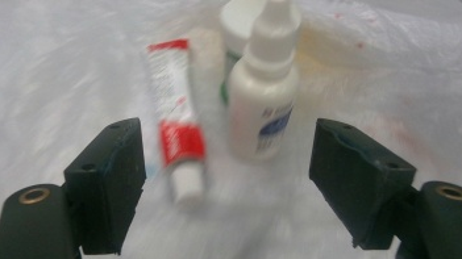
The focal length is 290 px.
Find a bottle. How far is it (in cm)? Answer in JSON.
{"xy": [265, 75], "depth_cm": 11.6}
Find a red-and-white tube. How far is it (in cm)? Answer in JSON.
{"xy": [180, 137], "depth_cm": 14.7}
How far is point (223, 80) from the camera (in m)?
0.19
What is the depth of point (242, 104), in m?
0.12
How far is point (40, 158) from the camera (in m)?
0.15
